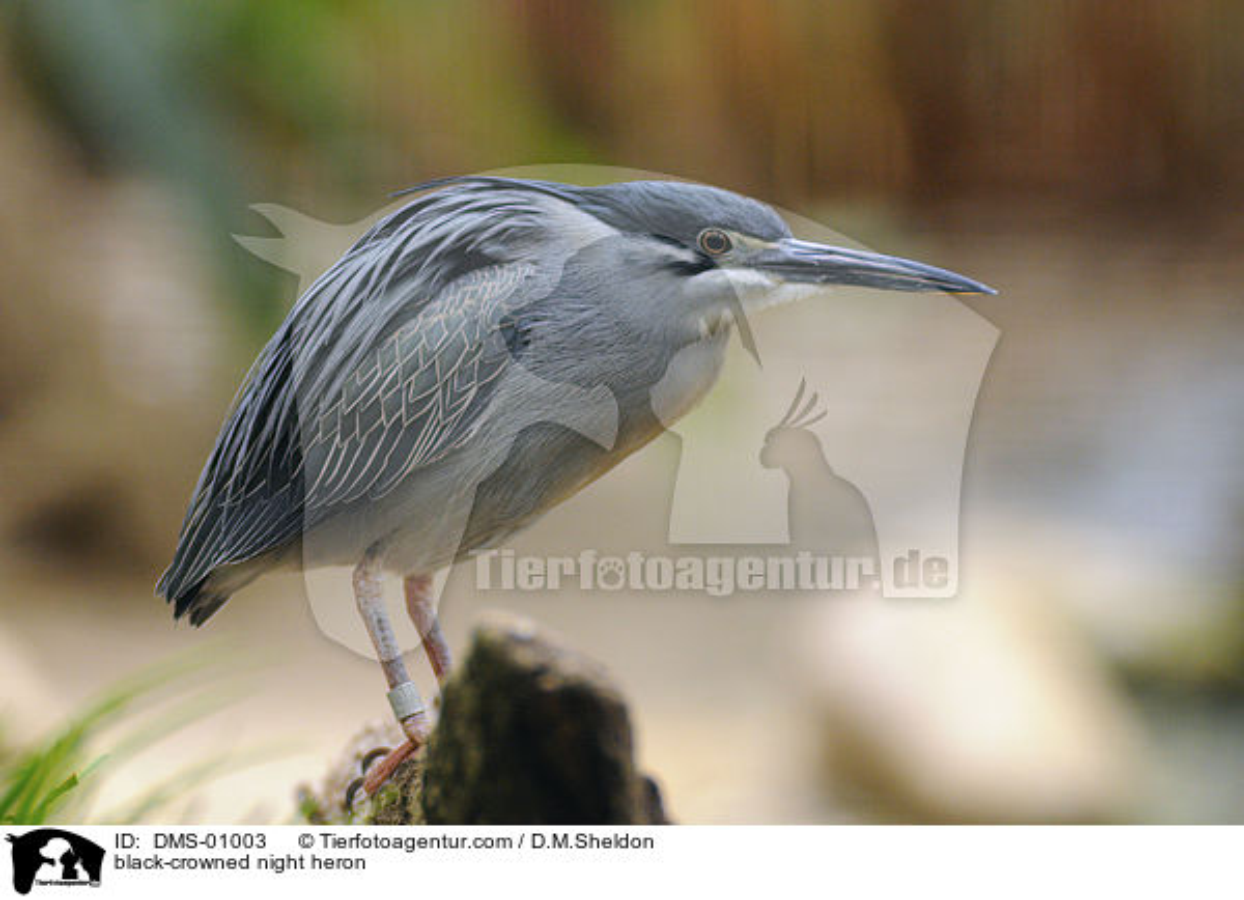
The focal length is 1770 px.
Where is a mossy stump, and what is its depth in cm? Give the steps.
Location: (513, 747)
Endpoints: (301, 793), (629, 718)
Size in the image = √((629 - 301)² + (793 - 718)²) = 336 px
Real size ≈ 7.9 cm
Distance from the camera = focal length · real size / size in the image = 1770 · 7.9 / 336 = 41.6 cm
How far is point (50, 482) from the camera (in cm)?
57.6
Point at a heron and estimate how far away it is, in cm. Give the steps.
Location: (455, 363)
Endpoints: (162, 581), (772, 208)
Size in the image = √((772 - 162)² + (581 - 208)²) = 715 px
Real size ≈ 19.4 cm
Distance from the camera = focal length · real size / size in the image = 1770 · 19.4 / 715 = 48.0 cm
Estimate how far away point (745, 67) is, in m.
0.589
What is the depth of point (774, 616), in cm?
55.6
